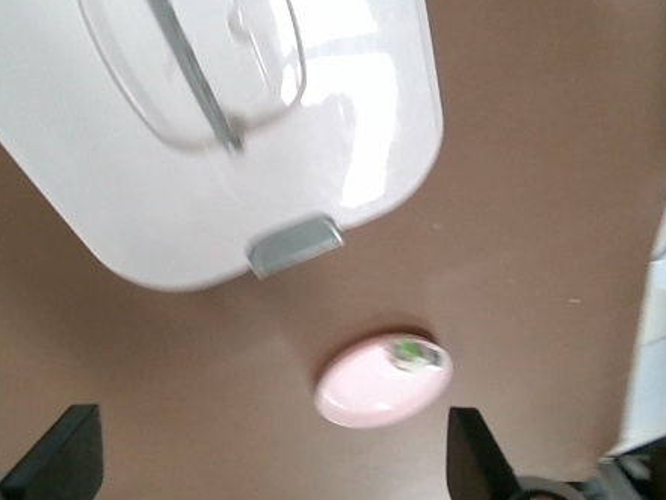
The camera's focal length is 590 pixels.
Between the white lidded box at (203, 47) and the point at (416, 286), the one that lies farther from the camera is the point at (416, 286).
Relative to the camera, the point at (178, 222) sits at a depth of 0.36 metres.
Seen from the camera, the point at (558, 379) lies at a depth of 0.95 metres.
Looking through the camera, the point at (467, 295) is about 0.74 metres away.
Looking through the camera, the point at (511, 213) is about 0.66 metres away.
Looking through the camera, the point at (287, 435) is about 0.84 metres away.
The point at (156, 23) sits 0.28 metres from the camera.
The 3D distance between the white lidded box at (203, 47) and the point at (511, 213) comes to 0.46 metres.
